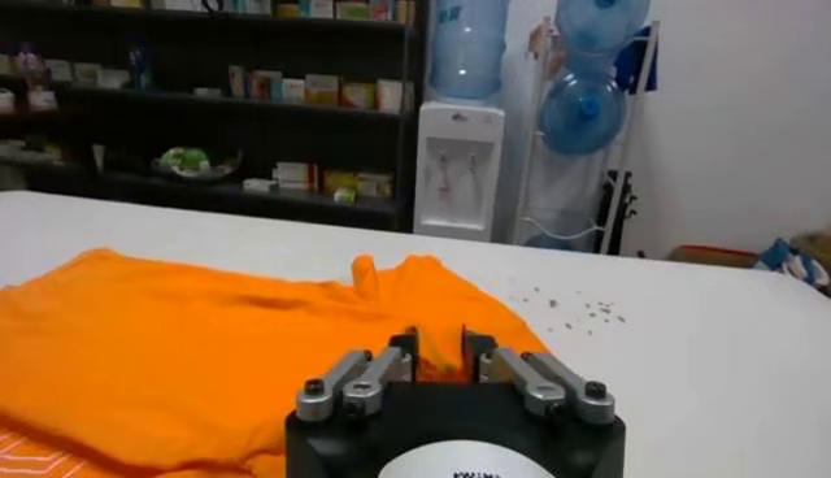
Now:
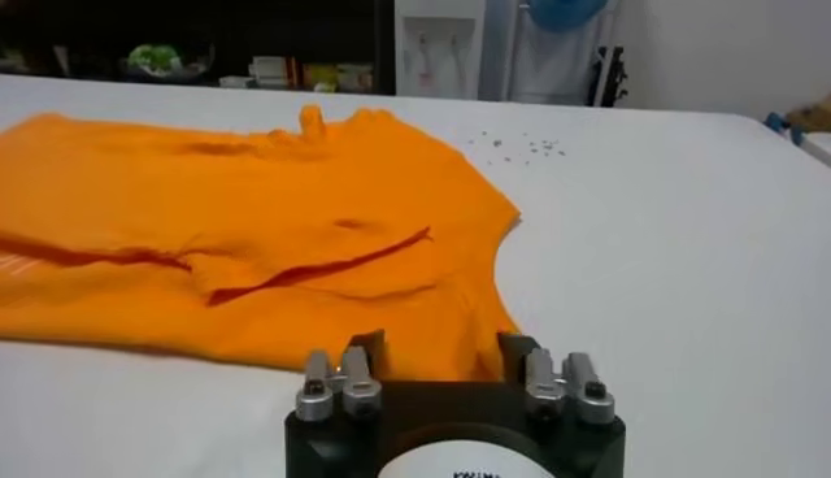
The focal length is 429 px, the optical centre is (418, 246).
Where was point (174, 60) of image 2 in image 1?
[203, 163]
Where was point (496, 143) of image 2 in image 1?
[547, 303]
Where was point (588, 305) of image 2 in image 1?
out of view
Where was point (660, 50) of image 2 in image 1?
[665, 174]
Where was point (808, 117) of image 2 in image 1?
[814, 244]
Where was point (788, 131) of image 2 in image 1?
[798, 258]
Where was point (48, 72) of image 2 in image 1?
[84, 171]
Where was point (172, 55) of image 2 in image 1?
[202, 158]
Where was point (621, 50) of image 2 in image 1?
[630, 173]
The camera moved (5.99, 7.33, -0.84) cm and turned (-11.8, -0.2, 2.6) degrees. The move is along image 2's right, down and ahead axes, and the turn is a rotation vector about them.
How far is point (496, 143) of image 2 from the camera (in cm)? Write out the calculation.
Match in image 1: (547, 303)
Lens distortion: small
With the camera's turn undone = (547, 303) rotated by (11.8, 0.2, -2.6) degrees = (548, 208)
Parallax in y = 208 − 143 = 65 px
Pixels from centre = 208 − 246 = -38 px
Depth = (focal length × move down − pixels from centre × move ahead) / parallax = (429 × 7.33 − (-38) × (-0.84)) / 65 = (3144.57 − 31.92) / 65 = 3112.65 / 65 = 47.9 cm
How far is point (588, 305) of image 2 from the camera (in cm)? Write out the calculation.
Match in image 1: out of view, so can't triangulate
Depth by eye ≈ 27.5 cm
